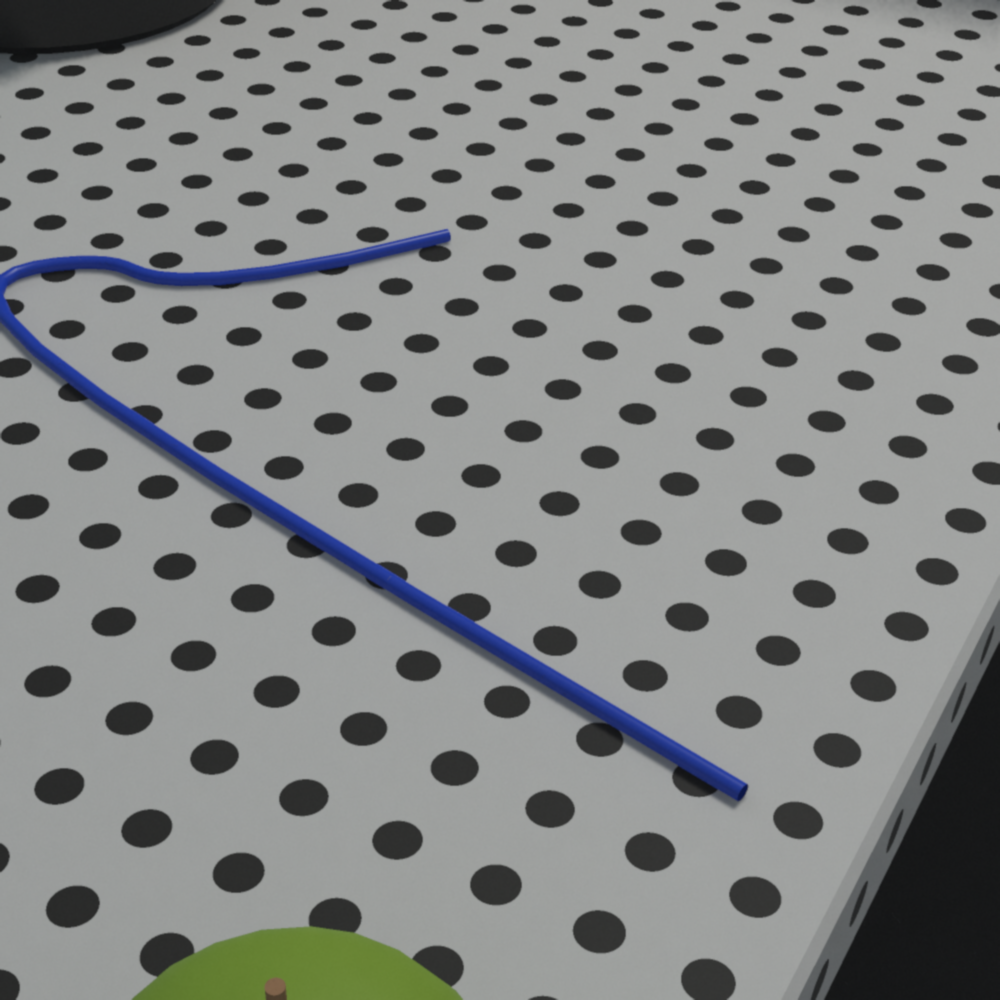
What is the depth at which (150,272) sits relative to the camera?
0.454 metres

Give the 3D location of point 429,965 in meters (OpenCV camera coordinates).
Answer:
(-0.012, 0.077, 0.287)

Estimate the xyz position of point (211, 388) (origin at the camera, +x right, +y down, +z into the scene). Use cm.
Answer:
(-7.0, -2.7, 41.9)

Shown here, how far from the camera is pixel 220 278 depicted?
1.490 feet

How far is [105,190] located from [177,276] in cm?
6.0

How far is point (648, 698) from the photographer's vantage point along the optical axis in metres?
0.338

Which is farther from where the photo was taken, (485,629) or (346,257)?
(346,257)

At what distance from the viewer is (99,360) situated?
42.7 cm

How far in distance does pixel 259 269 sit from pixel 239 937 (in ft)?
0.835

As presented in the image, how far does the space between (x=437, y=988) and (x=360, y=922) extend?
0.069 m

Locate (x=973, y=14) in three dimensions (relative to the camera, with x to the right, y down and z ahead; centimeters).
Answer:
(16.6, -17.1, 60.8)

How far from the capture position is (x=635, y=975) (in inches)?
11.28

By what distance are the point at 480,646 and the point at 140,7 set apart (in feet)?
1.031

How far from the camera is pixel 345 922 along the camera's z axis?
294mm

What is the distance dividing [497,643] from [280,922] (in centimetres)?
7.6

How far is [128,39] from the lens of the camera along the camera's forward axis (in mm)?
575

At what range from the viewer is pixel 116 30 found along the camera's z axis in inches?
22.37

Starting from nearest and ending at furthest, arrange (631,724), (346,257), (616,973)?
(616,973)
(631,724)
(346,257)

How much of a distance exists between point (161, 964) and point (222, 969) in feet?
0.230

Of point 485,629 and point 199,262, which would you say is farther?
point 199,262

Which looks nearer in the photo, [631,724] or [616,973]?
[616,973]

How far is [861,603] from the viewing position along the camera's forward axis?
361 millimetres

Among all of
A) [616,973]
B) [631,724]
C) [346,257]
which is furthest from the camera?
[346,257]
